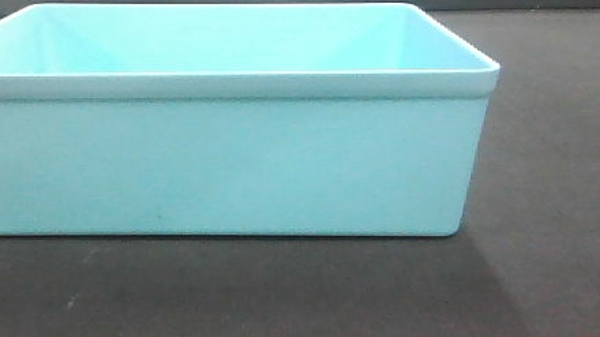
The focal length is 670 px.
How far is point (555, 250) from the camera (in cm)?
37.6
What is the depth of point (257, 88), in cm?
35.2
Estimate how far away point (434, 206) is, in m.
0.379
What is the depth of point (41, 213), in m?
0.389
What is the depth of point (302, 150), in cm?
36.9
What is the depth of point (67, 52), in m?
0.582
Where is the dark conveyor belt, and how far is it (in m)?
(562, 253), 0.376 m
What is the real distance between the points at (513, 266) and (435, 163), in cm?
7.0
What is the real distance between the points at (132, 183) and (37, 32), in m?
0.256
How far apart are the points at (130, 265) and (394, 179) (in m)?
0.155
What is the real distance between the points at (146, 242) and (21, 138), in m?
0.091
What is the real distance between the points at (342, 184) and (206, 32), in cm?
25.4
